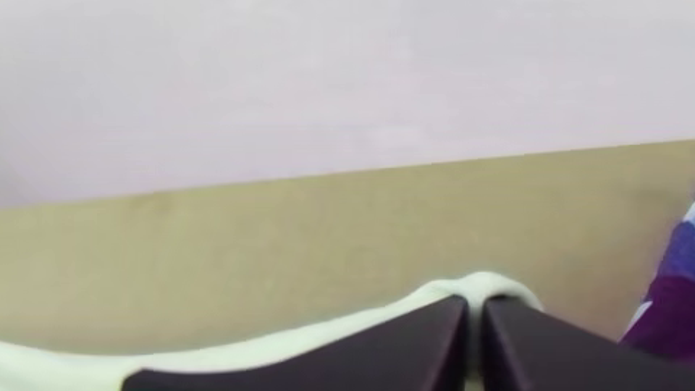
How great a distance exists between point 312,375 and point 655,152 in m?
0.27

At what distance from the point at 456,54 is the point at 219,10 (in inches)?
7.25

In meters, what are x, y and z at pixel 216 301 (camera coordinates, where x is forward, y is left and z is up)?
(0.258, 0.072, -0.056)

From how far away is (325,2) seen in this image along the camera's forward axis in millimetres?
338

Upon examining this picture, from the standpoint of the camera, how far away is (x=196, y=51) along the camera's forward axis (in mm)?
379

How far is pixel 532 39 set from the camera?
1.115 ft

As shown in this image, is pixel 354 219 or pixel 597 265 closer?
pixel 597 265

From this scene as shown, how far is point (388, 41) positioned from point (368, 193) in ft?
0.46

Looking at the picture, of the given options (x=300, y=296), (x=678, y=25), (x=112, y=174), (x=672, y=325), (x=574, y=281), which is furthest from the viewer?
(x=112, y=174)

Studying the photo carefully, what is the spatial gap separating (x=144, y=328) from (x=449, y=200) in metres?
0.19

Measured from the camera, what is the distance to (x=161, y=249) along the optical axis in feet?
0.94

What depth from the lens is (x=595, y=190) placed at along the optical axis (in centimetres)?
24.4

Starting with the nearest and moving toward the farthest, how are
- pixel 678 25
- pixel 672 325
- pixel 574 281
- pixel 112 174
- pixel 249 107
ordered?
pixel 672 325, pixel 574 281, pixel 678 25, pixel 249 107, pixel 112 174

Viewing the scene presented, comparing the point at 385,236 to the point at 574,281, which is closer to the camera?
the point at 574,281

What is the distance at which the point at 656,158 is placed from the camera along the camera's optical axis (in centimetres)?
24.7

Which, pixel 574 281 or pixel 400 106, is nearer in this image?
pixel 574 281

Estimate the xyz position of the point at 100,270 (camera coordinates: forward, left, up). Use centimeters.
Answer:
(28.9, 16.1, -4.7)

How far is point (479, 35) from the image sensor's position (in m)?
0.34

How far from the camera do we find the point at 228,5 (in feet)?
1.13

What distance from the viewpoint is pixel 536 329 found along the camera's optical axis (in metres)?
0.07

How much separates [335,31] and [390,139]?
0.11m

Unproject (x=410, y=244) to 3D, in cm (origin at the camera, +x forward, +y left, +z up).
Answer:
(25.3, -3.2, -2.5)

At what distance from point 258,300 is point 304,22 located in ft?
0.67
